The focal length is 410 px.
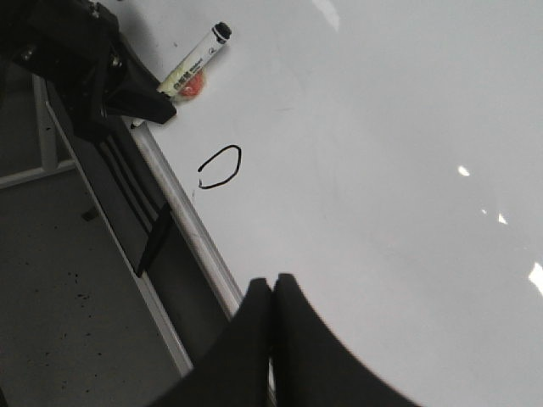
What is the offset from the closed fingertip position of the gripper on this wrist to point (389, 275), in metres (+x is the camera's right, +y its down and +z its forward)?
(0.085, 0.029, 0.193)

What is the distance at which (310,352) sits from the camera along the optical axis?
76 mm

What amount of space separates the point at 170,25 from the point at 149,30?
0.02 m

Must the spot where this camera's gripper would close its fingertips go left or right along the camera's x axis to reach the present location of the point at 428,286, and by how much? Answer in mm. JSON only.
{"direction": "right", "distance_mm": 109}

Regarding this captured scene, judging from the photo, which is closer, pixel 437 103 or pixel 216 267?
pixel 437 103

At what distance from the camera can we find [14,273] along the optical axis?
1099 mm

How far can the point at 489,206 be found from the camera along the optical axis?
0.28 m

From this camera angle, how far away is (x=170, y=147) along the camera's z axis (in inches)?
15.62

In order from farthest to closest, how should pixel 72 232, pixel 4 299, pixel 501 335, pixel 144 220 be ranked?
pixel 72 232, pixel 4 299, pixel 144 220, pixel 501 335

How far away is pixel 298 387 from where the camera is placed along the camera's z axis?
0.07m

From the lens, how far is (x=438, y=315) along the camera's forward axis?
29.6cm

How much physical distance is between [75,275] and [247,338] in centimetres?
121.7

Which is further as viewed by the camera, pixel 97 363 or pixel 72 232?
pixel 72 232

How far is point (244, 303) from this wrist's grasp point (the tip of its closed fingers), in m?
0.03

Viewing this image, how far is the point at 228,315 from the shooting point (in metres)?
0.37

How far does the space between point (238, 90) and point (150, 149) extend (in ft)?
0.36

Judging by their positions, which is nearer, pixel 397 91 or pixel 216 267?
pixel 397 91

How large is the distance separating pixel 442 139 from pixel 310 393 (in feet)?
0.86

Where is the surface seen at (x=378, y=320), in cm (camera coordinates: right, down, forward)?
(7.8, 9.5, 31.5)

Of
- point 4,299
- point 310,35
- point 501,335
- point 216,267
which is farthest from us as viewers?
point 4,299

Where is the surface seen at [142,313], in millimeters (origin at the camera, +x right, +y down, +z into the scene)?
(-370, 330, 1163)

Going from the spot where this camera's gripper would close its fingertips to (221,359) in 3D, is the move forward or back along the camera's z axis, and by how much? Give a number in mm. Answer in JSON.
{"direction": "back", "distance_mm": 43}

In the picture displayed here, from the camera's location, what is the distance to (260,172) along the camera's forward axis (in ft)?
1.17

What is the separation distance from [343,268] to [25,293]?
1054mm

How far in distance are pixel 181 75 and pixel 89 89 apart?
0.08 m

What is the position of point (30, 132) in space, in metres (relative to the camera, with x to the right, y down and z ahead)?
(-0.727, -0.184, 1.245)

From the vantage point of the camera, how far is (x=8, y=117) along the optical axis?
1.24 m
